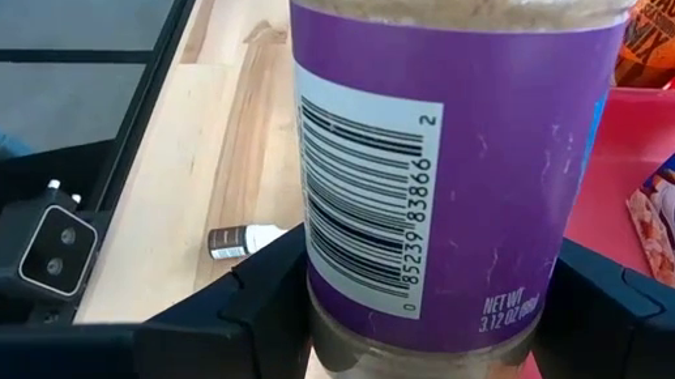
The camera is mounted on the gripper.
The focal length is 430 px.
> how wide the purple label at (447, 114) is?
The purple label at (447, 114): about 4.1 centimetres.
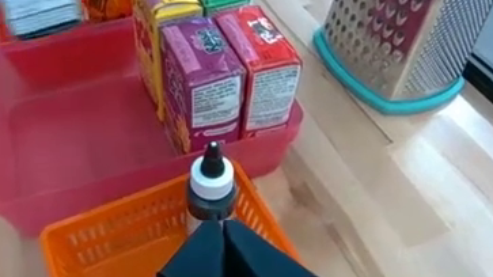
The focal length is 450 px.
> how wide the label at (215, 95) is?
The label at (215, 95): about 3.5 centimetres.
